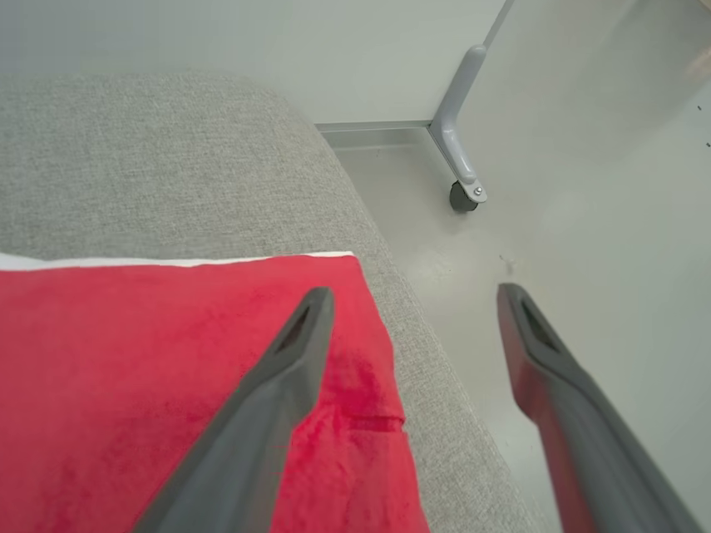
**Question:** How far apart, point to point, are the spot at pixel (123, 234) and the spot at pixel (574, 446)? In millimeters, please.
**Answer:** 207

**Question:** Estimate the camera's range to the spot at pixel (574, 446). In millimeters, please.
**Answer:** 63

**Question:** Which of the spot at pixel (215, 244) or the spot at pixel (342, 377) is the shorter distance from the camera?
**Answer:** spot at pixel (342, 377)

**Question:** Would you say the spot at pixel (120, 17) is behind the spot at pixel (160, 165), depth-wise, from the camera's view? Return a boolean.
**Answer:** True

